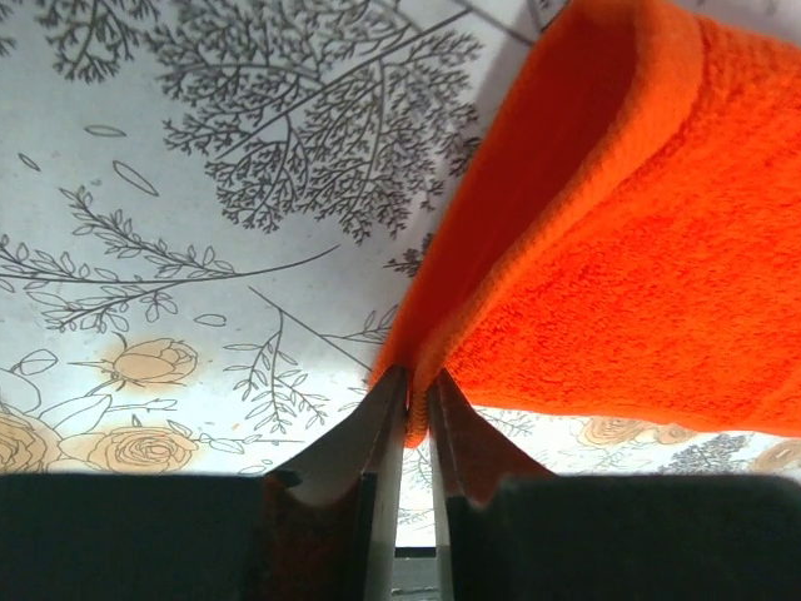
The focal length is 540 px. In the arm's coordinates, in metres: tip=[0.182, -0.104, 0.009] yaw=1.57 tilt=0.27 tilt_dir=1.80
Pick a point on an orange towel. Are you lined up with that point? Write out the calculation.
Orange towel: at (686, 272)
Where the gripper would land: (412, 363)
Gap right in the image ≈ 0.079 m
Gap up in the image ≈ 0.019 m
Image right, in the arm's axes = (cos(yaw), sin(yaw)) = (cos(1.57), sin(1.57)) = (0.001, 1.000)
Image up, in the arm's axes = (-sin(yaw), cos(yaw)) = (-1.000, 0.001)
Move = gap right × image right + gap up × image up = 0.079 × (0.001, 1.000) + 0.019 × (-1.000, 0.001) = (-0.019, 0.079) m
New position = tip + move = (0.182, -0.104) + (-0.019, 0.079) = (0.163, -0.025) m
Distance to move = √((-0.019)² + 0.079²) = 0.081 m
Lined up (within 0.02 m)? 0.081 ≥ 0.02, so no
